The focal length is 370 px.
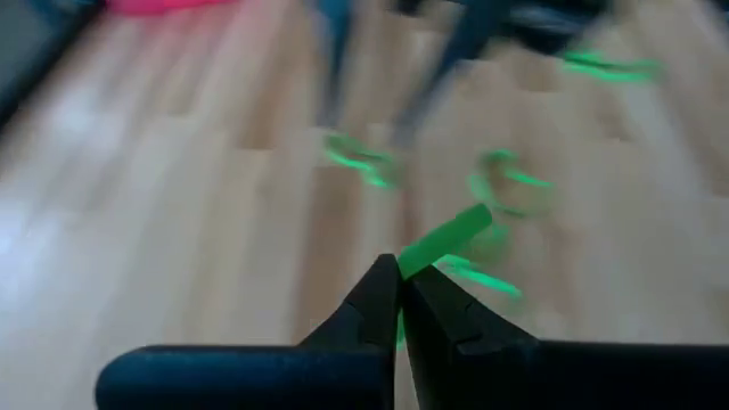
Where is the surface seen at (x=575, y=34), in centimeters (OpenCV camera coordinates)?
(10.1, -8.4, 17.6)

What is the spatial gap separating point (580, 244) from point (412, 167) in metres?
0.136

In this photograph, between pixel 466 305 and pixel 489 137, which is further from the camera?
pixel 489 137

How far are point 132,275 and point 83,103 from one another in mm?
231

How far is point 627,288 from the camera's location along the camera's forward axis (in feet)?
0.786

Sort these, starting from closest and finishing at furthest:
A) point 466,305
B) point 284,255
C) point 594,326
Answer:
point 466,305
point 594,326
point 284,255

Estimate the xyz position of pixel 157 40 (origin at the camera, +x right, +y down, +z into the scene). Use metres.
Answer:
(-0.251, -0.202, 0.439)

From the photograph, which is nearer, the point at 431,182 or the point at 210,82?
the point at 431,182

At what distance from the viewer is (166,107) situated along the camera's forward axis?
37.0 cm

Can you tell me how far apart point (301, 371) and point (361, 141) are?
301mm

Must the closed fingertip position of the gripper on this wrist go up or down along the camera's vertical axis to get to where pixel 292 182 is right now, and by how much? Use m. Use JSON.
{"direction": "up", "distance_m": 0.040}

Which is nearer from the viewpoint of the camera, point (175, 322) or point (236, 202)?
point (175, 322)

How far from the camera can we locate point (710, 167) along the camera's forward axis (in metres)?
0.286

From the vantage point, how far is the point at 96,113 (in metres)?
0.372

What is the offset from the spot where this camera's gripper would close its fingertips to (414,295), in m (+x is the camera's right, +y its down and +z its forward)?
(0.000, 0.000, -0.027)

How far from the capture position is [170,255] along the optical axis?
27.7 cm

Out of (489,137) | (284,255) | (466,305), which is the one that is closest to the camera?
(466,305)

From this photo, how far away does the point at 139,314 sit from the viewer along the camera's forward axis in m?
0.252

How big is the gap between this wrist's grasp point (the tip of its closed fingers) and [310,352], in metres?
0.077

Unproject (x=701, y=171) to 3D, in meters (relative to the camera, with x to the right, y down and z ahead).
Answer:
(0.261, -0.029, 0.285)

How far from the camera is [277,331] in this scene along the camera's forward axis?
240 millimetres

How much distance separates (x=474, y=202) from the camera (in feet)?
0.932

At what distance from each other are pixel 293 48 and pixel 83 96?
228 millimetres

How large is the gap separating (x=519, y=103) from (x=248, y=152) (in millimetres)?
251

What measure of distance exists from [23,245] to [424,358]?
1.167 feet

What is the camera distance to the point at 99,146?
1.135 ft

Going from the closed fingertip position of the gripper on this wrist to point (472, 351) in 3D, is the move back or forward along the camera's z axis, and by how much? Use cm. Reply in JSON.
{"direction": "back", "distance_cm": 5.4}
